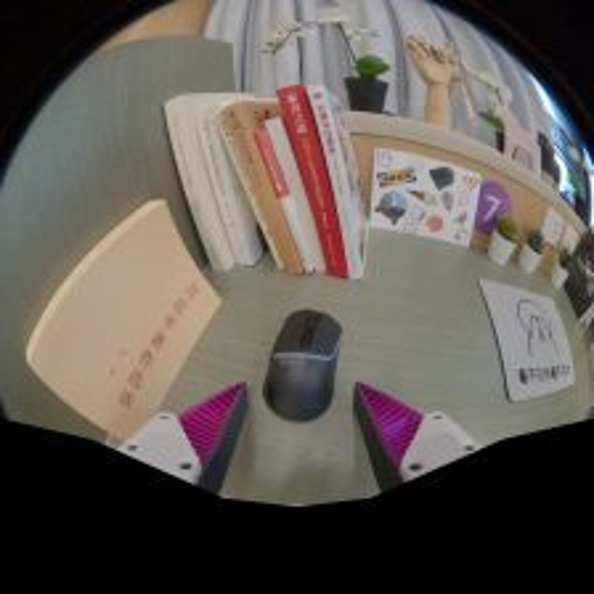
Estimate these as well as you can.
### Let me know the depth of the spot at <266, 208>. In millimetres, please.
~248 mm.

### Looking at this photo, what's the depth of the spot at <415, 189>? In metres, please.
~0.327 m.

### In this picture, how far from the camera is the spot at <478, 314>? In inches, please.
~9.3 in.

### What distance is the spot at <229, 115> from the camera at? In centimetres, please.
~17.2 cm.

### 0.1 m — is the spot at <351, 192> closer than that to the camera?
No.

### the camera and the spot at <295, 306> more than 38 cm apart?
No.

